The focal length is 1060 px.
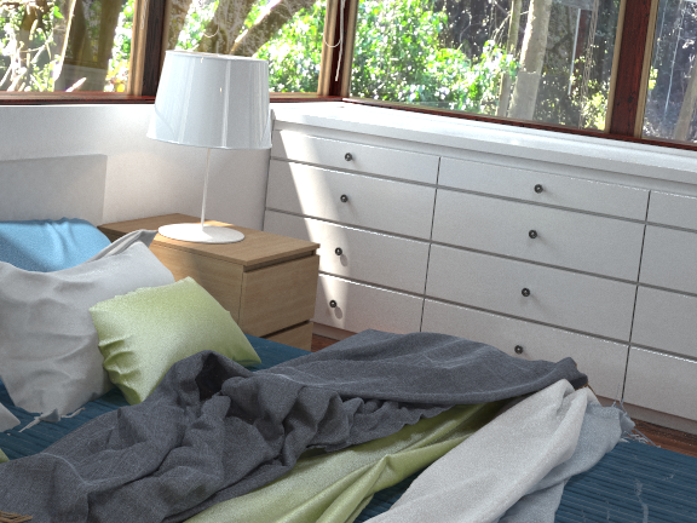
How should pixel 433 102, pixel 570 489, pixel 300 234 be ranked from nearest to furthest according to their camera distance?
pixel 570 489 → pixel 300 234 → pixel 433 102

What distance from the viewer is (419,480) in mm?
2145

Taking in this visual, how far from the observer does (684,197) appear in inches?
138

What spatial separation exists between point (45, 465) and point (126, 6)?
2.15 m

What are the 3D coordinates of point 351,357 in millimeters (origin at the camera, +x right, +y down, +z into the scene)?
(7, 230, 2617)

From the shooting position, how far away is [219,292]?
3.22 m

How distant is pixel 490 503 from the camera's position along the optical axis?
200cm

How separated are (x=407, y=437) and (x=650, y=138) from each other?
7.68ft

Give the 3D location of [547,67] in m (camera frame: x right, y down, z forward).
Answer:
(0.84, -0.82, 4.40)

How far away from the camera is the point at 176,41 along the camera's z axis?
3.85 m

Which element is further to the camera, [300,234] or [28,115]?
[300,234]

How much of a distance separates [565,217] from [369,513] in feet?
6.18

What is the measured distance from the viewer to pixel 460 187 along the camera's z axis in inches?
153

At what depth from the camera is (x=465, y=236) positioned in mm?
3913

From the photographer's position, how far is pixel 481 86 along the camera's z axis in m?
4.56

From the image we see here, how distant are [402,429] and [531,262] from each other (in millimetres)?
1610

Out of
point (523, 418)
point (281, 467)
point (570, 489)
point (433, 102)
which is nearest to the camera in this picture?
point (281, 467)

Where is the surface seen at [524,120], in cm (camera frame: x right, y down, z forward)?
(75, -60, 448)

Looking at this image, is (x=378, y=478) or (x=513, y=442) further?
(x=513, y=442)

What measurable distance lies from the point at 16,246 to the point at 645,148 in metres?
2.45

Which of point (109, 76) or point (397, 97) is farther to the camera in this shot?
point (397, 97)

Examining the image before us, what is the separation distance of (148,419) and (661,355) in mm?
2135

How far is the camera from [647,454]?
2.56 metres
